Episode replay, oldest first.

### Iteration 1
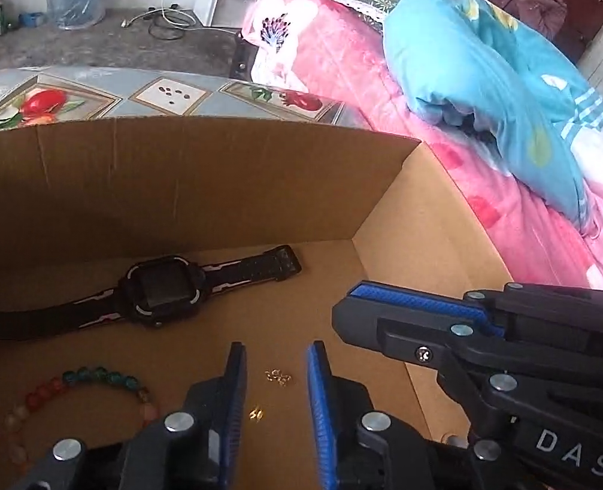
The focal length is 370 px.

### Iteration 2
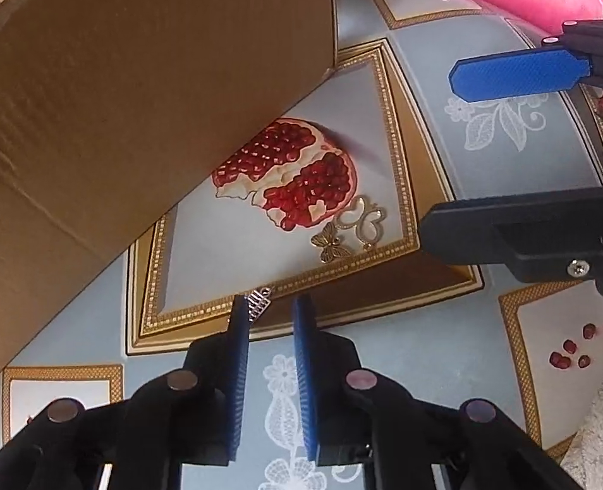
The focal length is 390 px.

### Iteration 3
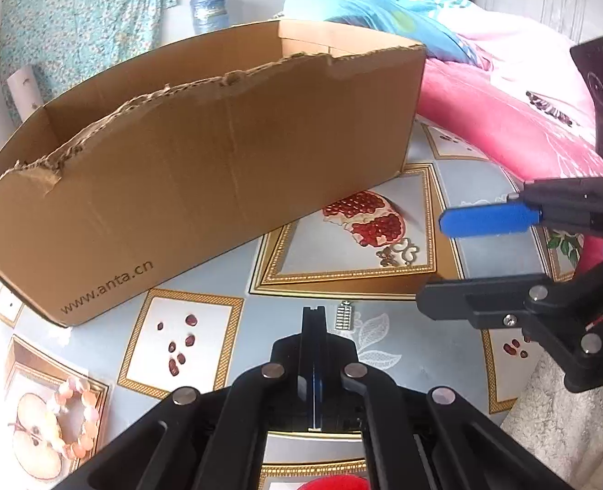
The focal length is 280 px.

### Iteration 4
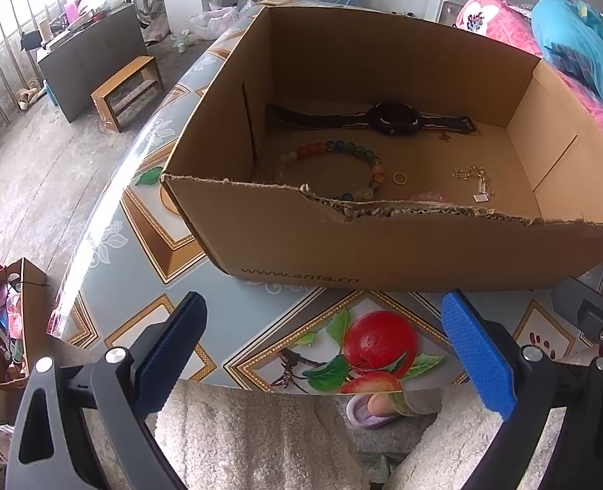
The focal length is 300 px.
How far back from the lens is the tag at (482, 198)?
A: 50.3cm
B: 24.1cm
B: 24.1cm

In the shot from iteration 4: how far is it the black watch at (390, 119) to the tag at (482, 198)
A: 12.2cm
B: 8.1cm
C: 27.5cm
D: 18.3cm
A: 12.2cm

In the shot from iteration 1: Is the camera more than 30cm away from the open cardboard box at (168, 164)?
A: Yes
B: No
B: No

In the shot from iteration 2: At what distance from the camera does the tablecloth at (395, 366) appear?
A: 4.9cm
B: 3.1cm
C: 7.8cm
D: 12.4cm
D: 12.4cm

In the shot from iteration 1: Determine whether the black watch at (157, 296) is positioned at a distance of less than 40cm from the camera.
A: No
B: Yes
B: Yes

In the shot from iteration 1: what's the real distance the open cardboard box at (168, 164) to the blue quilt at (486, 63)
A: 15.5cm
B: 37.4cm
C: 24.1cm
B: 37.4cm

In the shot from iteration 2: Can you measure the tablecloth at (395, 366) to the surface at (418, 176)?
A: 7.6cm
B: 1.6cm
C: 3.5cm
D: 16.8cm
A: 7.6cm

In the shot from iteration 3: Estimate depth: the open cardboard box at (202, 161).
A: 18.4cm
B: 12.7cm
B: 12.7cm

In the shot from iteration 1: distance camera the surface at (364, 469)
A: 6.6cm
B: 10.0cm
A: 6.6cm

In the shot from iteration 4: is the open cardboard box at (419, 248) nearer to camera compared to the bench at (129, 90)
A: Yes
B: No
A: Yes

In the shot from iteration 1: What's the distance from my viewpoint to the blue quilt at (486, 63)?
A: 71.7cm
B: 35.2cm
B: 35.2cm

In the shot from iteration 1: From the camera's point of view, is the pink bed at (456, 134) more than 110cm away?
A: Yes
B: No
B: No

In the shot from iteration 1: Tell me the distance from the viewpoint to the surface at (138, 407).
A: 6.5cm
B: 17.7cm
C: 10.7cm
B: 17.7cm

